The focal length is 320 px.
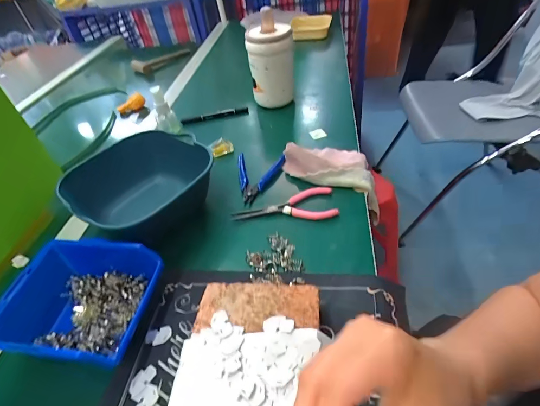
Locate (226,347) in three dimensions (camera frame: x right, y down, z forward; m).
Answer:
(-0.036, 0.119, 0.264)

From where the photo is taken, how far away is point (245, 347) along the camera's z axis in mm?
263

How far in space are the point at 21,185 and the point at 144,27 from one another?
1445mm

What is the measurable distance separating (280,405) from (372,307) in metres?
0.144

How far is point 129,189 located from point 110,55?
3.787 ft

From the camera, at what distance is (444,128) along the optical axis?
1377 millimetres

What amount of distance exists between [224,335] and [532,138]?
1.114m

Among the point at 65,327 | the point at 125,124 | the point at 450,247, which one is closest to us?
the point at 65,327

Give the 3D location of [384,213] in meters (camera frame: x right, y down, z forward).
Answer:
(0.317, 0.028, 0.891)

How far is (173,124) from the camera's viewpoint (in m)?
0.555

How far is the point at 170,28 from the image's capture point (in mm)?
1754

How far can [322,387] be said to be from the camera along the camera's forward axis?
167mm

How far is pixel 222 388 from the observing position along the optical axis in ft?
0.805

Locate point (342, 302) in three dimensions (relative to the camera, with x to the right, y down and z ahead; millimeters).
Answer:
(76, 104, 335)

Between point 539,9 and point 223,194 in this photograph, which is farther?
point 539,9

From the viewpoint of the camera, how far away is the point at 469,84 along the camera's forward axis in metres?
1.311

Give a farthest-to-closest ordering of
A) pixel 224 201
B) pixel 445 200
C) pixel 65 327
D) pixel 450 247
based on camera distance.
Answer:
1. pixel 450 247
2. pixel 445 200
3. pixel 224 201
4. pixel 65 327

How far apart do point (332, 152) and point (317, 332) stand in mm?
324

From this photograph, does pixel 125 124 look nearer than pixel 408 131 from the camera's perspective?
Yes

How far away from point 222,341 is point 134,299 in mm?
134

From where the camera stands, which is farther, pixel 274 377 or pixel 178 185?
pixel 178 185

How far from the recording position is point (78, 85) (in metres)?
1.580

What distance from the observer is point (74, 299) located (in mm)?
364
